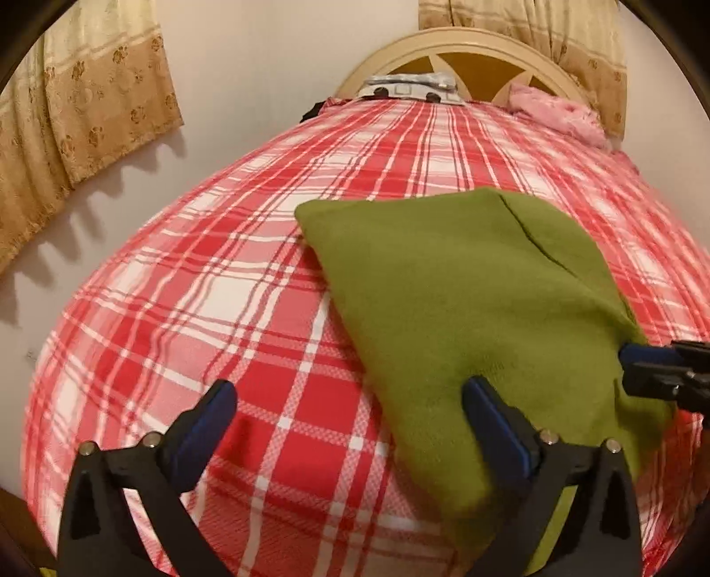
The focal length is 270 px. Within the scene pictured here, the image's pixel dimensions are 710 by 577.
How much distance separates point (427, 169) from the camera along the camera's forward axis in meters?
0.360

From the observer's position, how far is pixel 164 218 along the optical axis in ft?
1.086

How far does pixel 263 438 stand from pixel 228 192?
35.3 centimetres

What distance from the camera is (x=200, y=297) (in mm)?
205

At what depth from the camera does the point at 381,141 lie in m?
0.472

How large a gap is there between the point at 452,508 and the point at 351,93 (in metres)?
1.946

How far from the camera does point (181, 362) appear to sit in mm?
163

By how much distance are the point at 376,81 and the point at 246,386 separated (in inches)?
61.87

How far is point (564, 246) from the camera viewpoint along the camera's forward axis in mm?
139

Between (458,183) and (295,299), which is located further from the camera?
(458,183)

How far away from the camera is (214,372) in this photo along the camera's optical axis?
157mm

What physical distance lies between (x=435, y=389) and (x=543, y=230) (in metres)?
0.143

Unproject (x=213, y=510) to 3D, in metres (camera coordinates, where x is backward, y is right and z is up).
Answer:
(-0.101, -0.073, -0.113)

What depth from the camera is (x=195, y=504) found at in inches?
3.99

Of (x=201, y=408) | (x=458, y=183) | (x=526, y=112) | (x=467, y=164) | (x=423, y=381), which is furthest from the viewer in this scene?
(x=526, y=112)

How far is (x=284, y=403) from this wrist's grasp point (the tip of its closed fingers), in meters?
0.044

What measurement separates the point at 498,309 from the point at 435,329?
0.116 feet

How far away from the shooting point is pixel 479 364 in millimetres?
105

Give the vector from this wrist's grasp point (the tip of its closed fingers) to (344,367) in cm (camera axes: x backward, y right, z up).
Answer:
(-2.6, -0.2, -0.4)

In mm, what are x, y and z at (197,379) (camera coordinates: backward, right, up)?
(-154, -99, -51)

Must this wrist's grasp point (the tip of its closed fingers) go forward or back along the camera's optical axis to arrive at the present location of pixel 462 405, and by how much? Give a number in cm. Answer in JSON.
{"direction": "back", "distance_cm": 3.3}

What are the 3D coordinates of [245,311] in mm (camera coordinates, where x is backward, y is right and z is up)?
(-192, -76, -6)

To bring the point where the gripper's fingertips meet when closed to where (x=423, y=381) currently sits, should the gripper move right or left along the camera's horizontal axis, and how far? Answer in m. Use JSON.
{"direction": "right", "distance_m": 0.032}

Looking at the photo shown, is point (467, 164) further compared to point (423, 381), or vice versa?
point (467, 164)

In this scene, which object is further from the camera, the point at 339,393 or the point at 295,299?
the point at 295,299

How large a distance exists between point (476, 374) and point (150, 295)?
270mm

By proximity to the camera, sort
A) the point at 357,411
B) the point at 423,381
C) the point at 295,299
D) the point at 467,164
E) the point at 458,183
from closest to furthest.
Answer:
1. the point at 423,381
2. the point at 357,411
3. the point at 295,299
4. the point at 458,183
5. the point at 467,164
